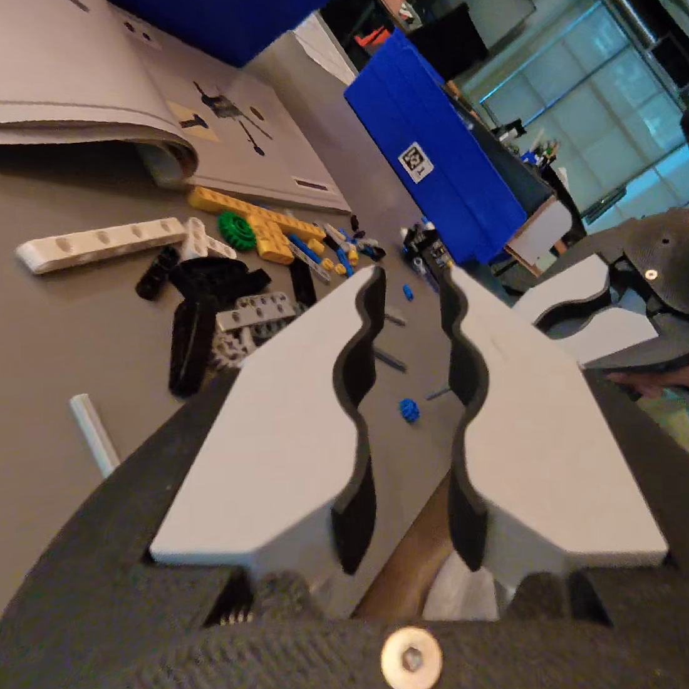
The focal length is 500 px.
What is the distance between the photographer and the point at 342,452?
79 millimetres

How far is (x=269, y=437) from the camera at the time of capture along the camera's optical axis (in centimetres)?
8.4

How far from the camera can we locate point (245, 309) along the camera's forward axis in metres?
0.225

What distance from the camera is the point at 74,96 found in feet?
0.614

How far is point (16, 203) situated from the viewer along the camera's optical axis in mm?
179

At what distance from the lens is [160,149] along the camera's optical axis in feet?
0.771

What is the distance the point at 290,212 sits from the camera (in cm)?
31.4

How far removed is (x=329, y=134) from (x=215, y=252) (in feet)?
1.016

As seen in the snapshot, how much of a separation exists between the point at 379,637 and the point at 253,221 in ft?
0.803

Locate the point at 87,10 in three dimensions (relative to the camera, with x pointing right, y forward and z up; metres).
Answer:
(-0.099, 0.209, 0.132)

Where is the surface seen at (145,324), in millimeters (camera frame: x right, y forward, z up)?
(-68, 191, 8)

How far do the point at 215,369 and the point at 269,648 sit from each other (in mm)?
154

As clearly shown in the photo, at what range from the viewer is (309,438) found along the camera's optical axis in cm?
8.2

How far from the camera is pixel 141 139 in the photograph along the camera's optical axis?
0.206 m

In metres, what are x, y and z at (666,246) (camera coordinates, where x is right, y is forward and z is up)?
(0.171, 0.243, 0.052)
